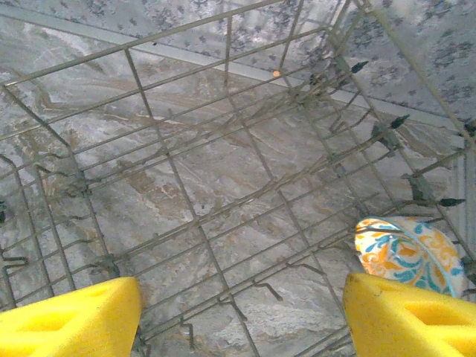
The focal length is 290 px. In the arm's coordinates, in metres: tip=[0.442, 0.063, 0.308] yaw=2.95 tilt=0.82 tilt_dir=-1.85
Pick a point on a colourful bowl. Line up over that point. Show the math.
Colourful bowl: pixel (405, 253)
Going straight down, the gripper lands at: (221, 291)
Error right in the picture: about 0.216 m
Error up in the picture: about 0.038 m
Picture right, in the arm's axes = (cos(yaw), sin(yaw)) = (cos(2.95), sin(2.95)) = (-0.982, 0.190)
Picture up, in the arm's axes = (-sin(yaw), cos(yaw)) = (-0.190, -0.982)
Move = error right * picture right + error up * picture up = 0.216 * (-0.982, 0.190) + 0.038 * (-0.190, -0.982) = (-0.219, 0.004) m
Goal = tip + move = (0.442, 0.063) + (-0.219, 0.004) = (0.223, 0.067) m
Distance to move = sqrt((-0.219)^2 + 0.004^2) = 0.219 m
Lined up to begin with (within 0.02 m)? 0.219 >= 0.02, so no
